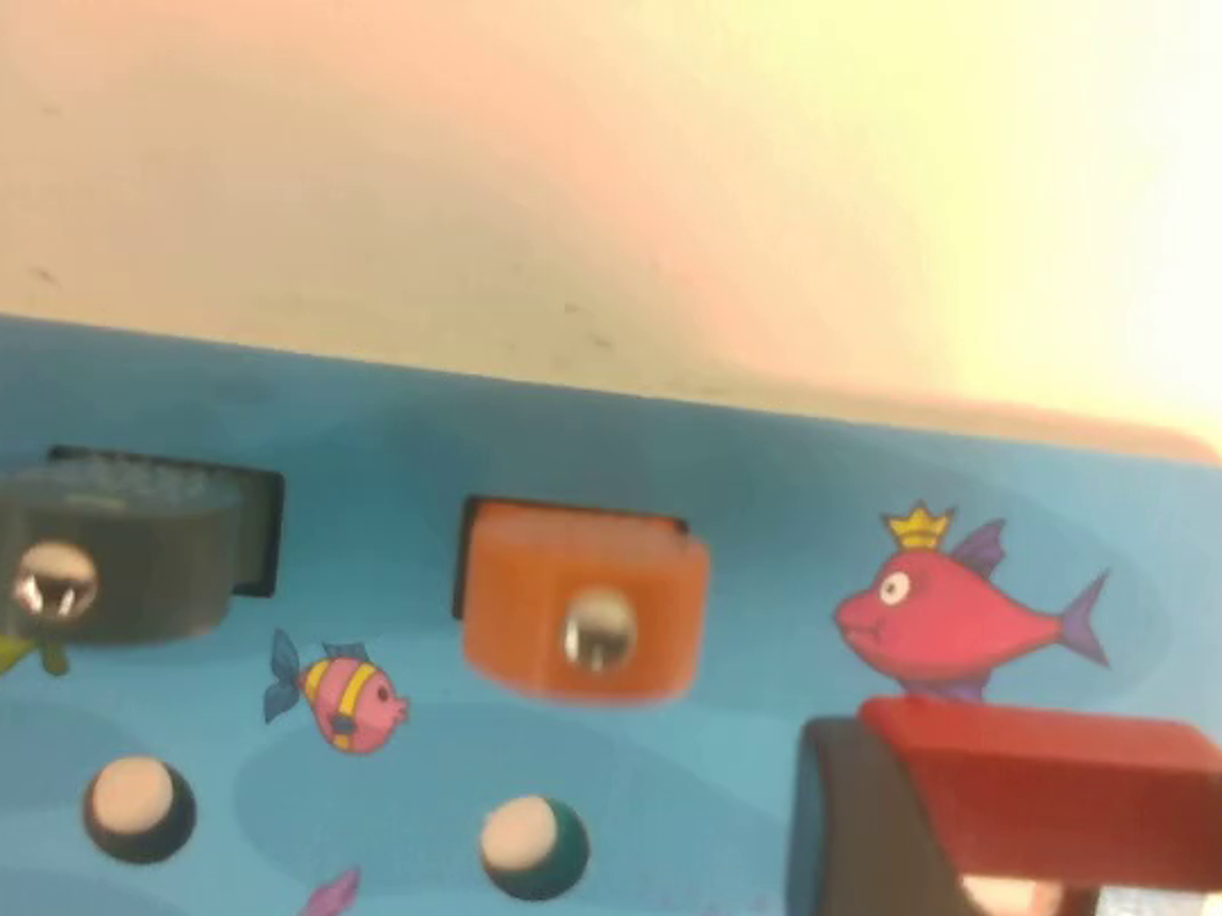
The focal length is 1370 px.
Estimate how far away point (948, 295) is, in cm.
15.9
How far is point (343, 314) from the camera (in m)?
0.158
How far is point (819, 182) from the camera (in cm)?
15.6
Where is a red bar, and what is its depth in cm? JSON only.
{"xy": [1034, 794], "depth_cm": 12.5}
